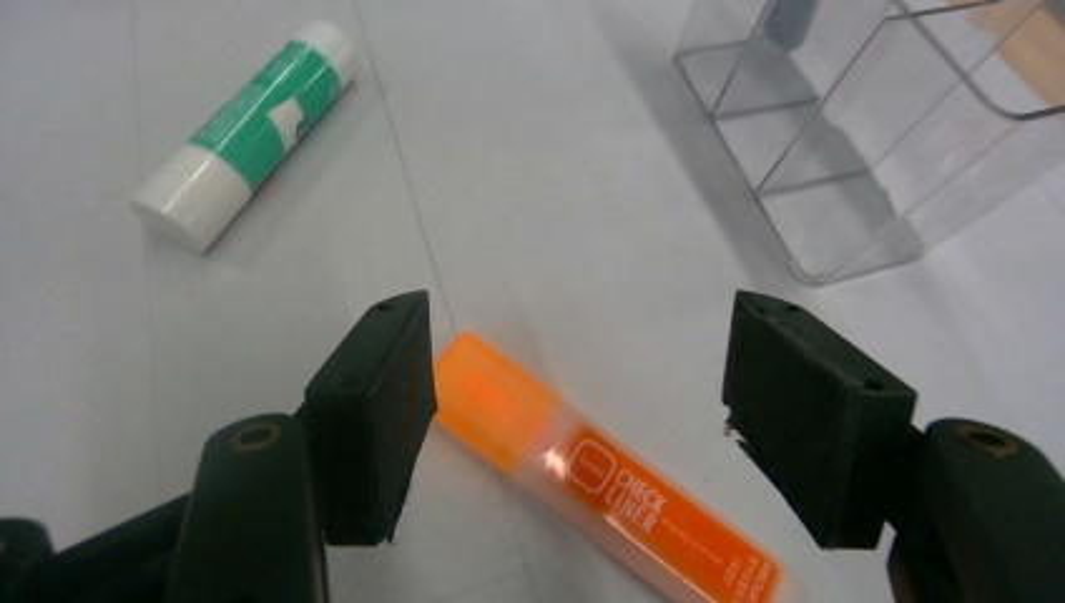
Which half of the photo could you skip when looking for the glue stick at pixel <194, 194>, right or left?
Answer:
Right
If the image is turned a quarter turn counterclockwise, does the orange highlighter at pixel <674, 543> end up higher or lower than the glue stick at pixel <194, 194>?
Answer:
Higher
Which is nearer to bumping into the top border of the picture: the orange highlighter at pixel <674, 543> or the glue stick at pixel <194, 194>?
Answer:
The glue stick
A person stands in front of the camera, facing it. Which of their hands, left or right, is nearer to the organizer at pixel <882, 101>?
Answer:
Left
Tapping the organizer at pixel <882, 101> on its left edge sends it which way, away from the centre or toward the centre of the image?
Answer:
Away from the centre
